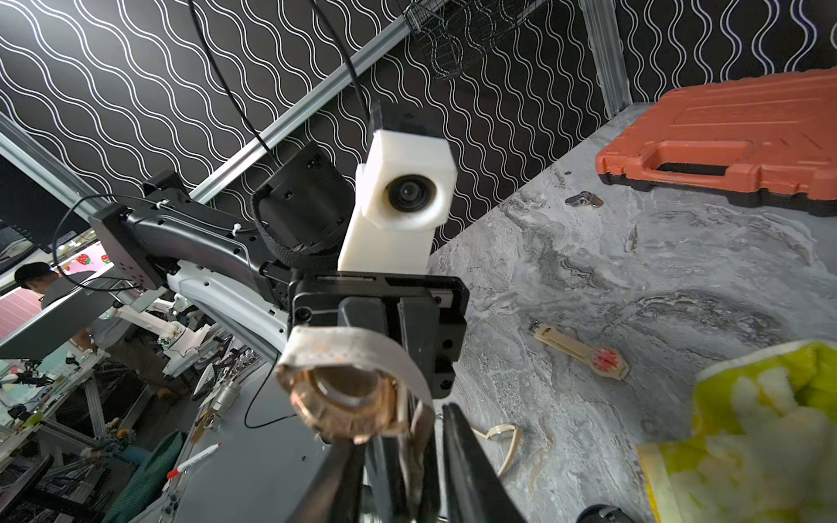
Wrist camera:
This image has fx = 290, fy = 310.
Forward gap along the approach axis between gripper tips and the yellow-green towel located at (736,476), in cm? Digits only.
6.4
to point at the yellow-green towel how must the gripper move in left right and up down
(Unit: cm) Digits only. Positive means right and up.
[24.1, -14.2]
